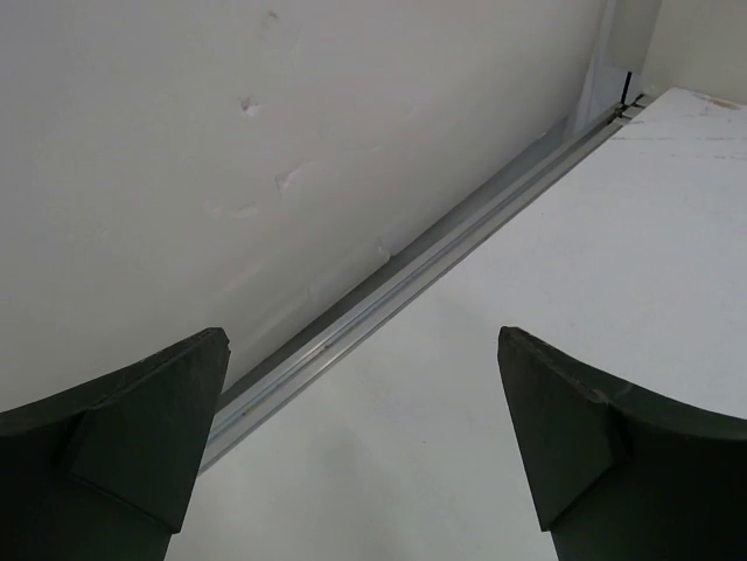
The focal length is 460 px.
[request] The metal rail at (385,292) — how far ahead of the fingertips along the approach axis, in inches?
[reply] 6.5 in
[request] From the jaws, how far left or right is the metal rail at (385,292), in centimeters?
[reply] 1.4 cm right
